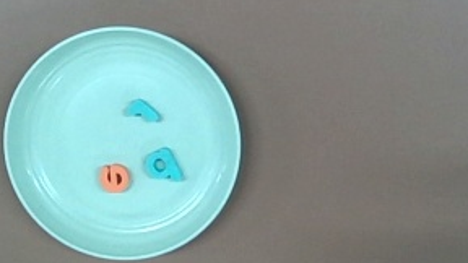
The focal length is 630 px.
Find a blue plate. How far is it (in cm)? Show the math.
Pixel: (86, 99)
Edges: (4, 143), (239, 143)
Size in the image = 239 − 4 = 235 px
True size ≈ 19.9 cm
Depth = focal length × true size / size in the image = 630 × 19.9 / 235 = 53.3 cm
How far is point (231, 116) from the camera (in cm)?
52.5
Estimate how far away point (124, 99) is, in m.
0.544
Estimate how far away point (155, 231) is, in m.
0.554
